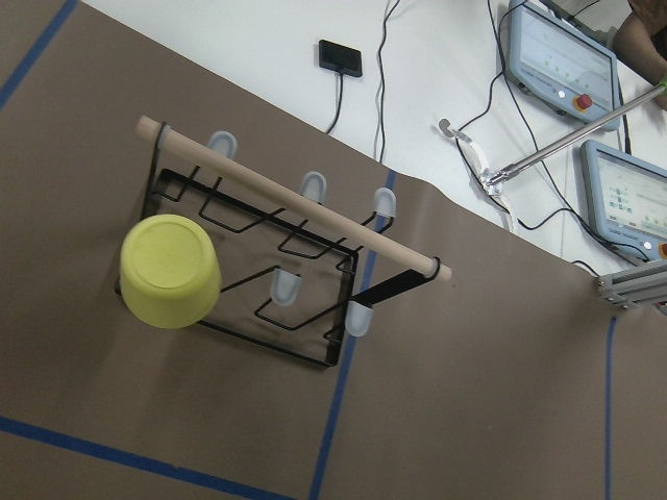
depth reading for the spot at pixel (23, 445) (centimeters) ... 38
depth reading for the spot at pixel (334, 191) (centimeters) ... 58
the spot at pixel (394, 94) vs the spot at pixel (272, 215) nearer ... spot at pixel (272, 215)
